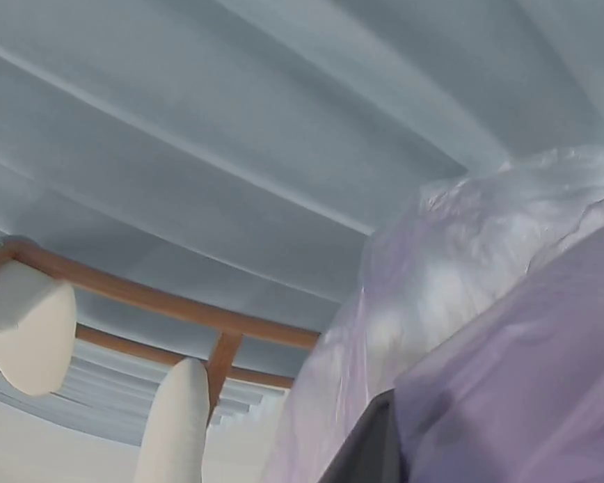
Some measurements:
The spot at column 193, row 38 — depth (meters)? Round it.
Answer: Approximately 0.35 meters.
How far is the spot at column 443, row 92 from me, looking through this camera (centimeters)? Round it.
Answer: Approximately 29 centimeters.
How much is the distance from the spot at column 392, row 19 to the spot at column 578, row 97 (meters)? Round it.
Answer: Approximately 0.27 meters.
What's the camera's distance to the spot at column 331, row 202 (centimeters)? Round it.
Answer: Approximately 44 centimeters.
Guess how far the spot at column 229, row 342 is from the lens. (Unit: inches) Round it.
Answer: Approximately 19 inches.
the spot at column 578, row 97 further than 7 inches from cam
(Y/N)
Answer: Y.
